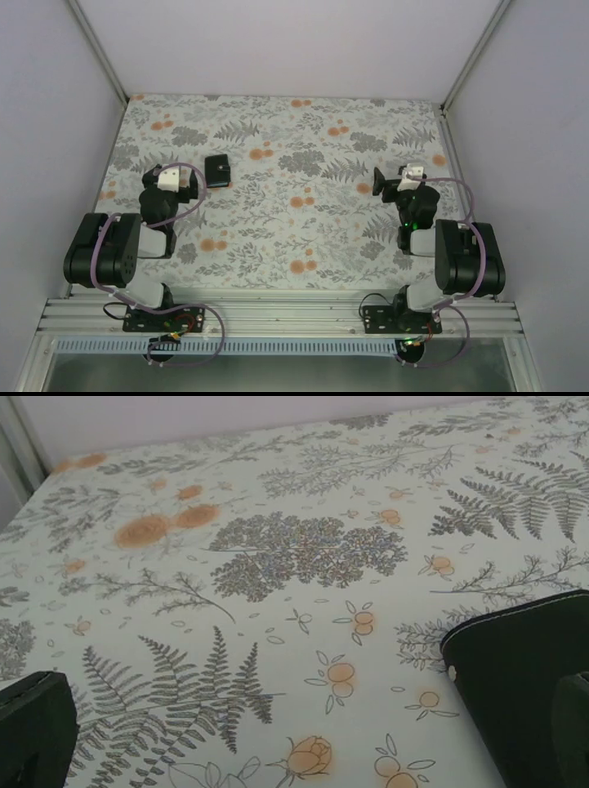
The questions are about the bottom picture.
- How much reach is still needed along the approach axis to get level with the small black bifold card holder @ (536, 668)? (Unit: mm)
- Approximately 93 mm.
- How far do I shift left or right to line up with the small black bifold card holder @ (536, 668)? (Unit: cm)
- Close to 9.1 cm right.
